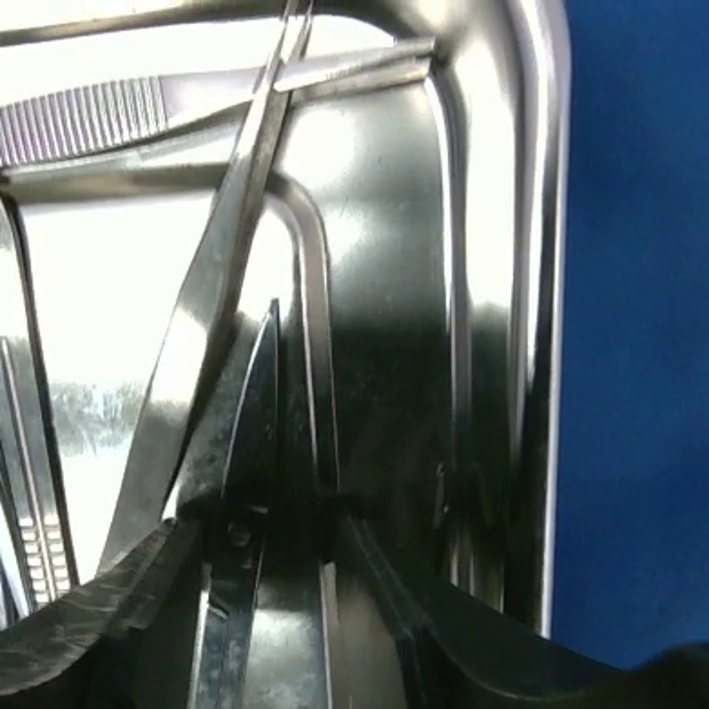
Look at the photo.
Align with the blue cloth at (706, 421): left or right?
right
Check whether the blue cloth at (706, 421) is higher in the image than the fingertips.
yes
